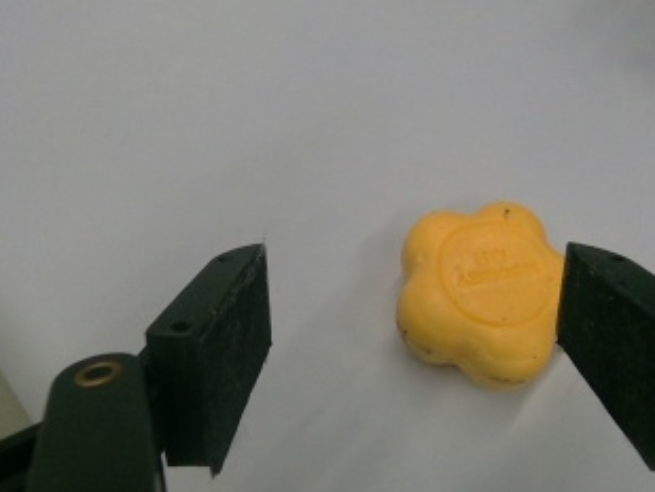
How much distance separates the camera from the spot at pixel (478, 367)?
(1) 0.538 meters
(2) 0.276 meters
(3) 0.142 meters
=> 3
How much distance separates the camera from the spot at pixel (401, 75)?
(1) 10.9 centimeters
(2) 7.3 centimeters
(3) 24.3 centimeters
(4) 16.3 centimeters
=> 3
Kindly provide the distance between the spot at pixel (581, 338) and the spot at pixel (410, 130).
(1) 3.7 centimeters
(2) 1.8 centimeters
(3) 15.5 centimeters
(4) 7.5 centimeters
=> 3
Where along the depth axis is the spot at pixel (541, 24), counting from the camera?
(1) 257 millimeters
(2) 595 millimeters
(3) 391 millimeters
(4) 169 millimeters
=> 1
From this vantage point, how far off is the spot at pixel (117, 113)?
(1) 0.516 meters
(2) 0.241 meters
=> 2
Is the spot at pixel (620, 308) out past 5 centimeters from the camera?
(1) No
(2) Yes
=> 2
